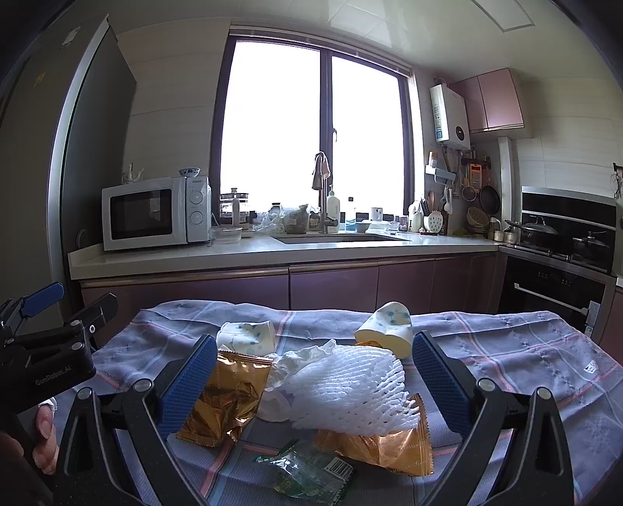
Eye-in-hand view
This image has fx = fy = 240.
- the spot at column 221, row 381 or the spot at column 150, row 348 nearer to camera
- The spot at column 221, row 381.
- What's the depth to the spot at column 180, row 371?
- 2.9 inches.
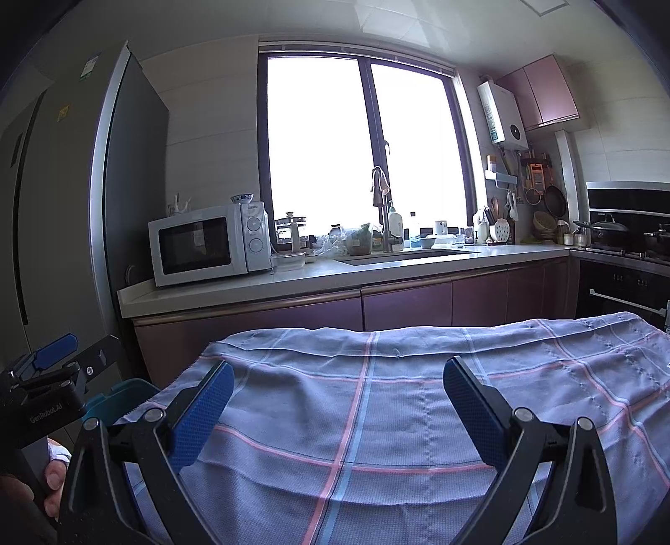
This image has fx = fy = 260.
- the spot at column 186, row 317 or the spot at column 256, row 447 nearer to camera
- The spot at column 256, row 447.
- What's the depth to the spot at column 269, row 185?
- 49.3 inches.
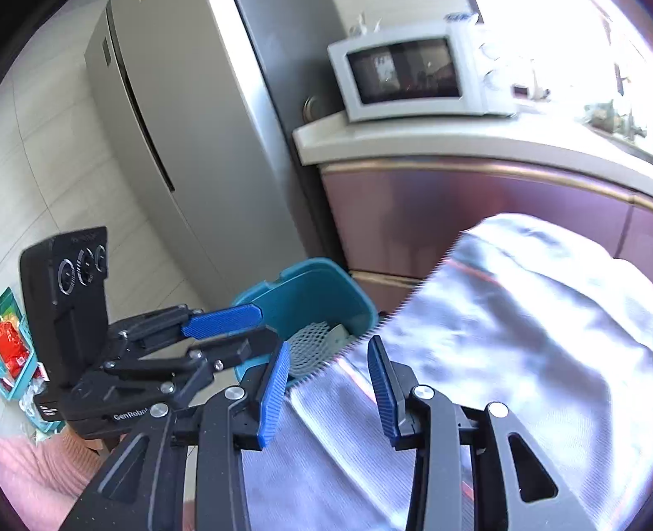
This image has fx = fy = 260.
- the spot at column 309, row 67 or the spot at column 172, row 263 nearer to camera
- The spot at column 309, row 67.
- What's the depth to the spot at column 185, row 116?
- 19.7 inches.
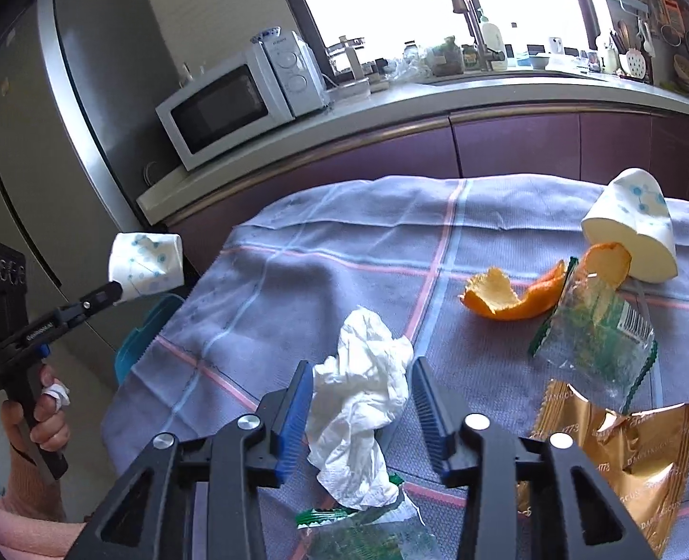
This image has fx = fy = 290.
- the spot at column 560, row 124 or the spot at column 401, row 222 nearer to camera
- The spot at column 401, row 222.
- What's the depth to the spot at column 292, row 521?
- 4.5 inches.
